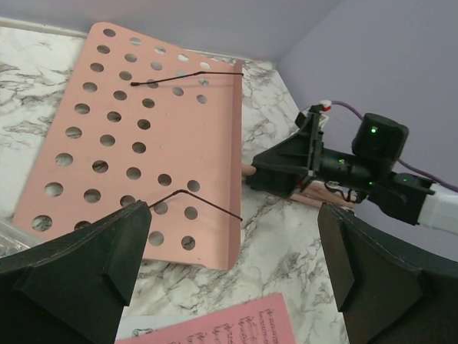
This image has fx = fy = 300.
Report the distance the pink sheet-music page seen at 255,326 lies ahead of the fingertips along the gripper's heading. Use cm.
Answer: 3.6
Could you tell me how far to the left or right the pink sheet-music page seen at 255,326 is from the fingers? Use cm. Count right as positive.
Answer: 2.0
